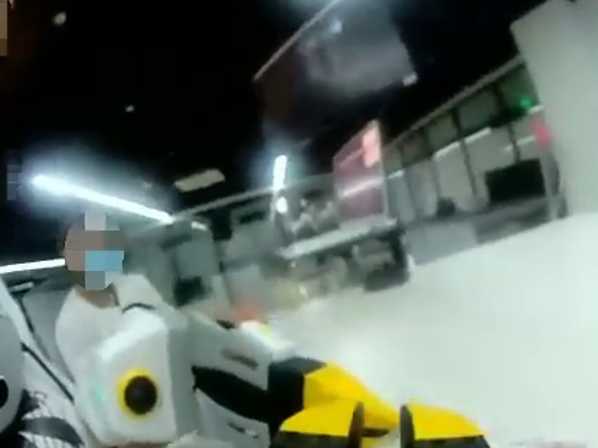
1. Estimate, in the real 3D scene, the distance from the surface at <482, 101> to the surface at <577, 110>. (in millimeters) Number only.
1918
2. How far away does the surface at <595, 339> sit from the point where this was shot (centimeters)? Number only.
15.6
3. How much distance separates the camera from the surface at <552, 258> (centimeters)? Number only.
42.0
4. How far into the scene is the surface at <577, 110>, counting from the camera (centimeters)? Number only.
179.4
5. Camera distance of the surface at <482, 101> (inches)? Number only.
141.1
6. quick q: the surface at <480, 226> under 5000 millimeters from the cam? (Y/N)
Y
